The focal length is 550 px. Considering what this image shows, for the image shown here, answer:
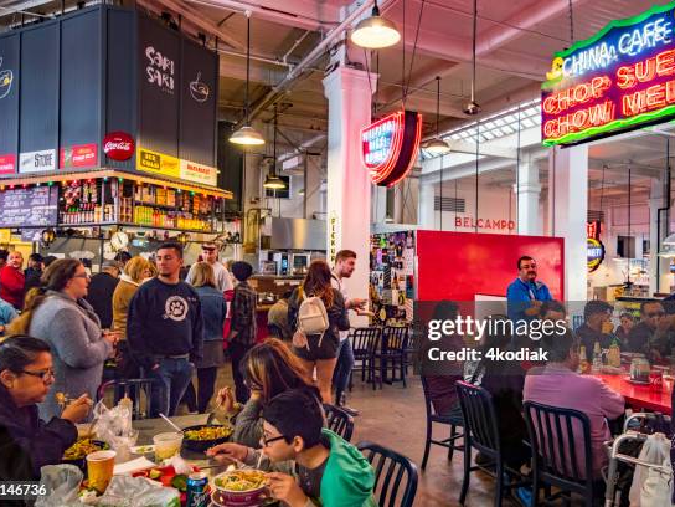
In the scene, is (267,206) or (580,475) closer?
(580,475)

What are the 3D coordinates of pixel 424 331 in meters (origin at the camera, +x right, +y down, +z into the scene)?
(0.89, 0.79, 5.54)

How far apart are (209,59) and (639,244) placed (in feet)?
74.1

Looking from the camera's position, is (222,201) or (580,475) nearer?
(580,475)

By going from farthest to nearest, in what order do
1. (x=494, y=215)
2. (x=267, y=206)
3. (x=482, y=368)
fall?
(x=494, y=215) > (x=267, y=206) > (x=482, y=368)

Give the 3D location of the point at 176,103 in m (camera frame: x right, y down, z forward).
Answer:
(-2.50, -2.33, 8.55)

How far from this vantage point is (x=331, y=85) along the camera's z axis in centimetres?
838

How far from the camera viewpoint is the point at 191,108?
29.1 feet

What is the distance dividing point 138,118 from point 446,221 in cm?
1336

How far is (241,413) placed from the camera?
2.43 metres

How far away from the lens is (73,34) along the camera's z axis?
7.96m

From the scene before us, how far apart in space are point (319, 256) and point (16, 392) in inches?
510

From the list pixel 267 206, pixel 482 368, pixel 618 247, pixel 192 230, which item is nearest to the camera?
pixel 482 368

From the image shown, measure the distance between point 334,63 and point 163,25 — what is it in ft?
8.52

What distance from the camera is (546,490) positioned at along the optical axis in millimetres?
3876

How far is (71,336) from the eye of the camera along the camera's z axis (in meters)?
3.15

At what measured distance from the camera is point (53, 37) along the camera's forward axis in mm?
8129

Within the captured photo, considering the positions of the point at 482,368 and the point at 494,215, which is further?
the point at 494,215

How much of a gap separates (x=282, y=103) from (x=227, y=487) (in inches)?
450

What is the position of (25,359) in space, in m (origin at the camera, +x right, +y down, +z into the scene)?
(-1.06, 0.36, 1.87)

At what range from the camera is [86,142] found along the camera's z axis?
25.6 feet

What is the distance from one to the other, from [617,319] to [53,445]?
7.00m

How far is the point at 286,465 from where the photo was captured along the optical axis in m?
2.05
